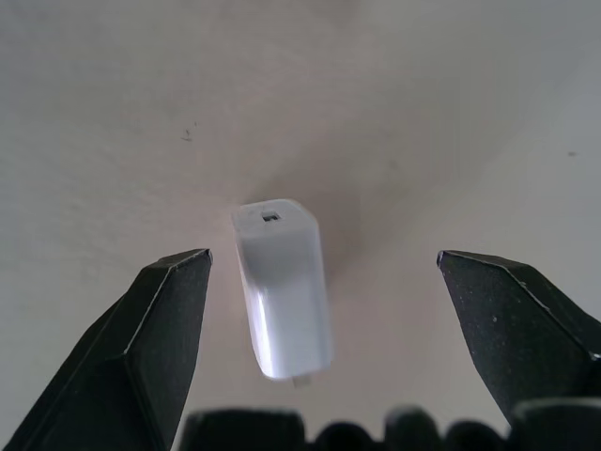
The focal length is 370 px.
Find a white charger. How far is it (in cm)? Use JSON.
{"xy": [281, 287], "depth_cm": 10.4}
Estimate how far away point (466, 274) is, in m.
0.09
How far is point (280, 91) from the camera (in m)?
0.13
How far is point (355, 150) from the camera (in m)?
0.14
